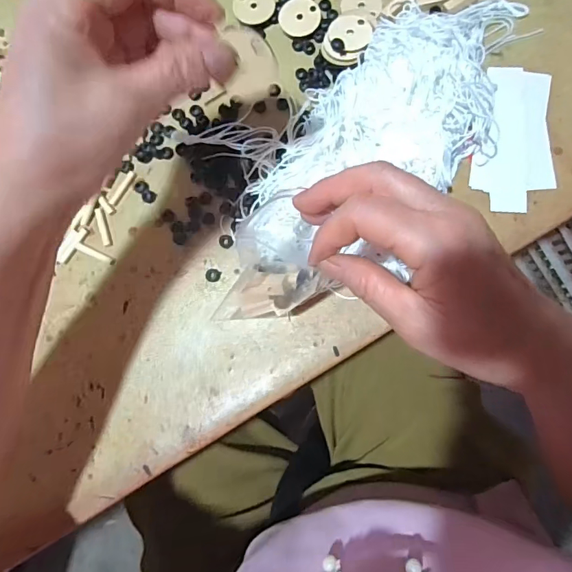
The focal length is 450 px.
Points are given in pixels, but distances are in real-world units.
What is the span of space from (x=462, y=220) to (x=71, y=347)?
302 mm

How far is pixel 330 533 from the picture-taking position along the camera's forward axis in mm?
349

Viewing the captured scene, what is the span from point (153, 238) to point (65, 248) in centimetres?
6.6

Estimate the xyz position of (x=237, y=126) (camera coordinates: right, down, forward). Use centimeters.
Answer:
(-3.7, -12.8, 35.5)

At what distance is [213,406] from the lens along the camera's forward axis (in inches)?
13.15

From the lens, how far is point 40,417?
1.171 feet

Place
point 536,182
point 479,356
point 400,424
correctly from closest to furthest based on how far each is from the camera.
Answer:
point 479,356
point 536,182
point 400,424

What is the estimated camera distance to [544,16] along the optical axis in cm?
32.4

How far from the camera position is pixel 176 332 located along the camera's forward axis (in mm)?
350

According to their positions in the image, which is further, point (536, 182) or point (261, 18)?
point (261, 18)

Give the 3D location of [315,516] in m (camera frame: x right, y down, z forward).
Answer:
(0.026, 0.181, 0.370)

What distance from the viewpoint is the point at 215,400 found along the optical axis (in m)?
0.335

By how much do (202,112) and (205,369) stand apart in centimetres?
20.4

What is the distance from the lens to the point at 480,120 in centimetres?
29.6

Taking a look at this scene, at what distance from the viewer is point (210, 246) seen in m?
0.353

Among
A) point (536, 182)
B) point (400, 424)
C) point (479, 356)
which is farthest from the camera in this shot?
point (400, 424)

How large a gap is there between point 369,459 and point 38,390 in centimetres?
29.6

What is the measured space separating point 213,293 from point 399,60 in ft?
0.715

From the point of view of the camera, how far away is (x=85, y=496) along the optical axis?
1.126 ft

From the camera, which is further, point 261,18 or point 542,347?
point 261,18

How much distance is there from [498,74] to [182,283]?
297 mm

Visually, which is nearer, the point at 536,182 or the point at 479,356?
the point at 479,356

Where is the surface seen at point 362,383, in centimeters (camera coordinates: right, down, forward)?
(8.0, 9.7, 45.6)
